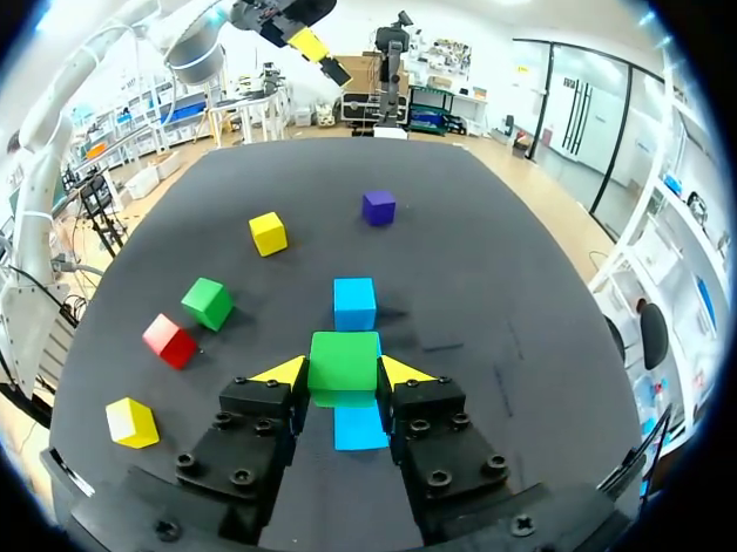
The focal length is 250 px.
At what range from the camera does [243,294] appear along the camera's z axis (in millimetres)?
209

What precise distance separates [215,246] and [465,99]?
4.598 metres

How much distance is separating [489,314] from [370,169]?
1.015 ft

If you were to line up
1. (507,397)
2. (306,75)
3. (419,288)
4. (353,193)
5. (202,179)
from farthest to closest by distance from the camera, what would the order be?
(306,75) > (202,179) > (353,193) > (419,288) > (507,397)

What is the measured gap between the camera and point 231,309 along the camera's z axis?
0.196 m

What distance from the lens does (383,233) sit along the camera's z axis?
282mm

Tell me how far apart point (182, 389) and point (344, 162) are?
0.421 m

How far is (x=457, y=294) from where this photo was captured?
0.228 m

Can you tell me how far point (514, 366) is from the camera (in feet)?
0.583

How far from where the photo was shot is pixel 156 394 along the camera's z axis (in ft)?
0.421

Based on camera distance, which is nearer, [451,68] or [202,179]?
[202,179]

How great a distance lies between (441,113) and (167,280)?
4138 mm

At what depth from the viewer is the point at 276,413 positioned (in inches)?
2.39

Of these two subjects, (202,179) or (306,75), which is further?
(306,75)

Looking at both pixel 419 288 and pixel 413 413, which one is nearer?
pixel 413 413

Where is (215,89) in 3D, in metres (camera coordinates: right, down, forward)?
(-2.374, -2.981, 2.519)

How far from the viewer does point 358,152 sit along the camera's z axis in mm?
453

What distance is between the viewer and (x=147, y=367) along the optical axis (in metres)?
0.141

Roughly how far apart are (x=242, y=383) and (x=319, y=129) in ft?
12.260

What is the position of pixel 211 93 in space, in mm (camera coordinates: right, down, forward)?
(-2413, -2901, 2504)

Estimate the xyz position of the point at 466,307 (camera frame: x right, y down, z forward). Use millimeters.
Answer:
(92, 30, 219)

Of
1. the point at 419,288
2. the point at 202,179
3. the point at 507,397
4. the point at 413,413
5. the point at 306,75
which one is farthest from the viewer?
the point at 306,75

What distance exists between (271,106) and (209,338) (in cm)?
292.3
